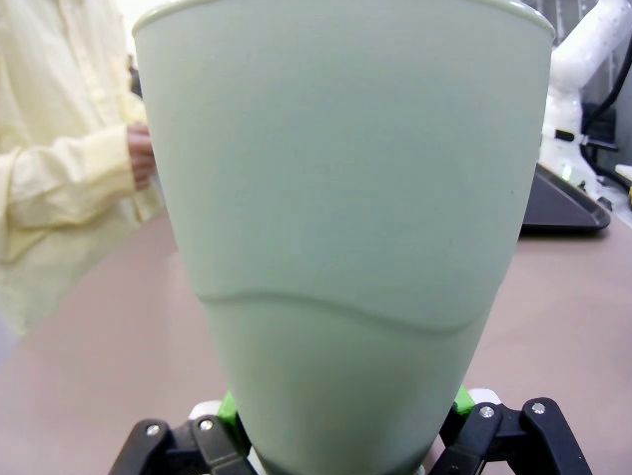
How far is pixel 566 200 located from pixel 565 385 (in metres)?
0.334

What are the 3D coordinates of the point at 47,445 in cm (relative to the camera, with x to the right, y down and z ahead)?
(-14.2, 10.9, 13.2)

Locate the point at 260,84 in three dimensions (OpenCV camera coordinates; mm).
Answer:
(-8, -21, 48)

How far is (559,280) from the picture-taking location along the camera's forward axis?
252mm

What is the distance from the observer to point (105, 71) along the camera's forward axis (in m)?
0.477

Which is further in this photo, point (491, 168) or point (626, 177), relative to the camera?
point (626, 177)

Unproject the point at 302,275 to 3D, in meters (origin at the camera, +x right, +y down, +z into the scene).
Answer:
(-0.002, 0.006, 0.062)

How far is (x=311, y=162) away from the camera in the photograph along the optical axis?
0.053 m

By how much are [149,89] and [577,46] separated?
96.6 cm

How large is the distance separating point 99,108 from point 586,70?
1005mm

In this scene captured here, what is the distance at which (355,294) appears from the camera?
6.3 cm

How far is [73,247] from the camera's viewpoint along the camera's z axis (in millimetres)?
428

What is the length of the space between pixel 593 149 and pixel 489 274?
155.04 inches

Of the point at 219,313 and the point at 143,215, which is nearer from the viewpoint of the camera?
the point at 219,313

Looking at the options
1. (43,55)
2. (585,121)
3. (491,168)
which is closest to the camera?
(491,168)

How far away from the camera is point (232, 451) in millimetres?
82

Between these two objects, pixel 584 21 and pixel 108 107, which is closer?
pixel 108 107

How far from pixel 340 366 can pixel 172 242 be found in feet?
1.027

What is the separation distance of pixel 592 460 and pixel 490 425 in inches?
4.05

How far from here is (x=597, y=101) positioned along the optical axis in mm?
2793

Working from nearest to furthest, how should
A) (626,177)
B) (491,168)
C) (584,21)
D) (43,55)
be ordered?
(491,168)
(43,55)
(584,21)
(626,177)

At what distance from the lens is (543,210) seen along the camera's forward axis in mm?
376

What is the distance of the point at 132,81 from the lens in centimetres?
57.0
